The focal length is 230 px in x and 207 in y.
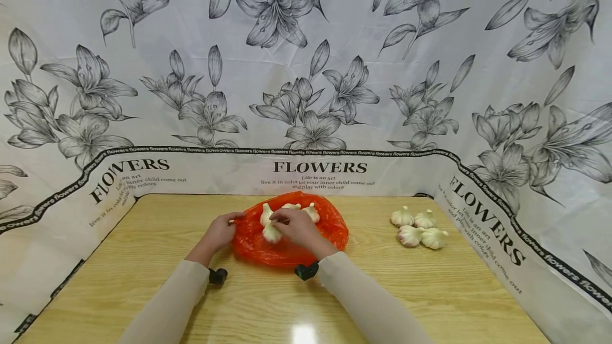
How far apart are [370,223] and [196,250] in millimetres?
481

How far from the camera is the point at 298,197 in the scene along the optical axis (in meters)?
0.697

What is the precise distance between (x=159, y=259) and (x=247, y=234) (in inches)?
8.90

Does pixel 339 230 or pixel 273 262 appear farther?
pixel 339 230

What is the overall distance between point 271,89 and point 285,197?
0.335 metres

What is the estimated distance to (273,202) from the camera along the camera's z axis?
0.675 m

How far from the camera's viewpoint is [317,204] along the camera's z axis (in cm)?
68.0

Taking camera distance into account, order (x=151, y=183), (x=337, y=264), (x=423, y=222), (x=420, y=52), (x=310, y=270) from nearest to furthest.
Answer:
(x=337, y=264) → (x=310, y=270) → (x=420, y=52) → (x=423, y=222) → (x=151, y=183)

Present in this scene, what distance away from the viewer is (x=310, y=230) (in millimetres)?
481

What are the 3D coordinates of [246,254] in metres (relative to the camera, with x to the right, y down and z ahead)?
(-0.119, 0.216, 0.541)

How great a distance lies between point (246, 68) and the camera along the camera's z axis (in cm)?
55.7

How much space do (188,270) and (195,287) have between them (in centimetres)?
3.6

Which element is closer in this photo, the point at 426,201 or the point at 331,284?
the point at 331,284

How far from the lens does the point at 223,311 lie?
47.5 centimetres

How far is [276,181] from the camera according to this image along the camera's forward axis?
0.761 meters

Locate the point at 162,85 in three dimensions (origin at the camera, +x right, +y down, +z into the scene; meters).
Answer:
(-0.332, -0.236, 0.568)

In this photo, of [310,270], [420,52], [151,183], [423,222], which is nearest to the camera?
[310,270]

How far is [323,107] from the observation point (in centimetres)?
62.3

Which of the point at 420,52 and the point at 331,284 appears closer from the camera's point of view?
the point at 331,284

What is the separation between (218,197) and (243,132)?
275mm

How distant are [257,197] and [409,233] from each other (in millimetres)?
471

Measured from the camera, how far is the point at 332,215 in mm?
631

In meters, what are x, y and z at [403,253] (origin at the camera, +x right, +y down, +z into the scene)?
(0.281, 0.240, 0.611)
